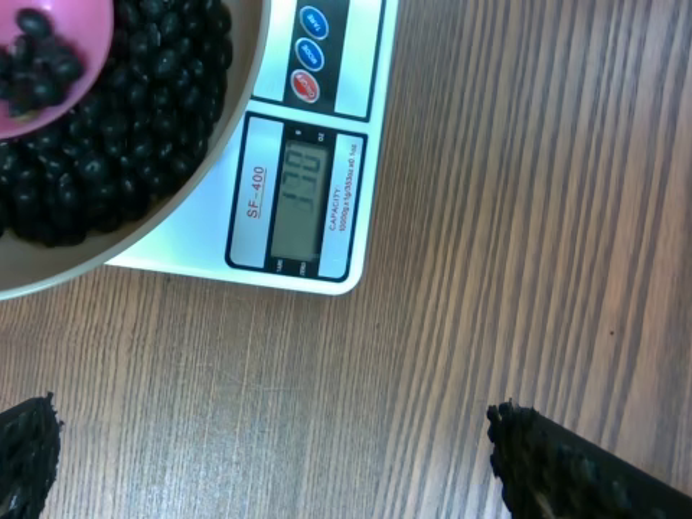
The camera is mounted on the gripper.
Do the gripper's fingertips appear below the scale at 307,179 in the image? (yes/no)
yes
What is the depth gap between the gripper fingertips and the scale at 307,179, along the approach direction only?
12.9 centimetres
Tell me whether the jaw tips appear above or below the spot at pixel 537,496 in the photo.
above
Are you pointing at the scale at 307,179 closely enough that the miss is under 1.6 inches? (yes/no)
yes
